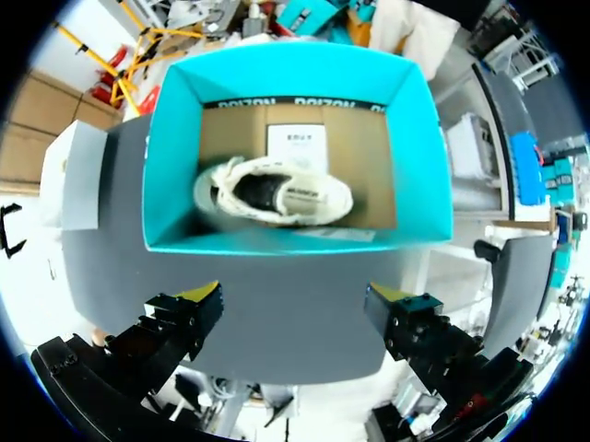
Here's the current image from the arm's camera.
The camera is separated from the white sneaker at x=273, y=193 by 26.1 centimeters.
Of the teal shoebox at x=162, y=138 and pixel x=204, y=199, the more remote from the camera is pixel x=204, y=199.
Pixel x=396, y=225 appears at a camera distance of 34.1 centimeters.
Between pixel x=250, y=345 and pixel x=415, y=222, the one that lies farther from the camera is pixel x=250, y=345.
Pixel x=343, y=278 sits 35.1 centimeters from the camera.
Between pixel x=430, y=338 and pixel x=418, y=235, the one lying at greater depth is pixel x=418, y=235.
